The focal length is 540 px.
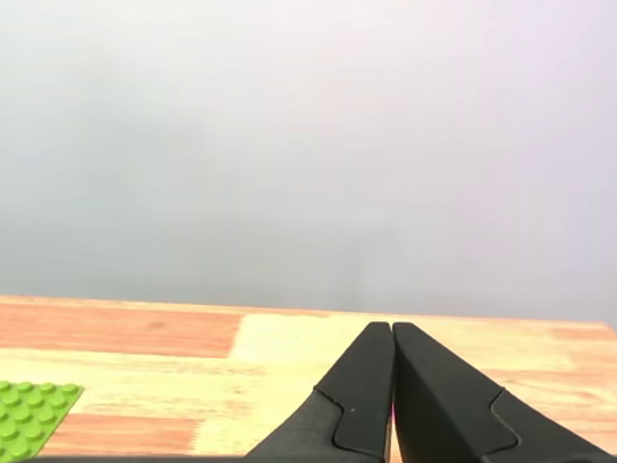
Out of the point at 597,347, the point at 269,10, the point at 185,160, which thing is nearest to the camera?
the point at 597,347

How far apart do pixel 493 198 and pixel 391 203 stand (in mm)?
191

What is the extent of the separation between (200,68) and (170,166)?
0.608 feet

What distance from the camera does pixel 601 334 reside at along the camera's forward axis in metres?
0.499

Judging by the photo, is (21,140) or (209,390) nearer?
(209,390)

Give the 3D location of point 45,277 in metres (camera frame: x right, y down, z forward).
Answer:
(-0.519, 0.091, 1.097)

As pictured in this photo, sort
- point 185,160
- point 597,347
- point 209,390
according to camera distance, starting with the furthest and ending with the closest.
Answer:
point 185,160
point 597,347
point 209,390

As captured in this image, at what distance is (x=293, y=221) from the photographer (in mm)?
1025

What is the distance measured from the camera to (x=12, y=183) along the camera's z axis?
1.041 m

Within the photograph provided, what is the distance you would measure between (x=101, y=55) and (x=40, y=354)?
2.154ft

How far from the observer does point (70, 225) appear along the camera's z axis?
1060 millimetres

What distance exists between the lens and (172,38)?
936 millimetres

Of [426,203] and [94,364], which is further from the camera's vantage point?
[426,203]

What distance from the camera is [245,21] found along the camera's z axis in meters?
0.917

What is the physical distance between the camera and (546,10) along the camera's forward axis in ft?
2.862

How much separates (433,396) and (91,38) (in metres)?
1.017

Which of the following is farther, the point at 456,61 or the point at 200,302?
the point at 200,302

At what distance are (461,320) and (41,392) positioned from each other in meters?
0.368

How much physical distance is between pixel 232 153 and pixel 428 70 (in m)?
0.376

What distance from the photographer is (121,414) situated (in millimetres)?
383

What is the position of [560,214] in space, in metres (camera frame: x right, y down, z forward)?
(0.475, -0.033, 0.982)

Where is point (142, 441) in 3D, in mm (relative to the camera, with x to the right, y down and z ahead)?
(-109, 139, 358)

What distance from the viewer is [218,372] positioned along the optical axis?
43.3 centimetres
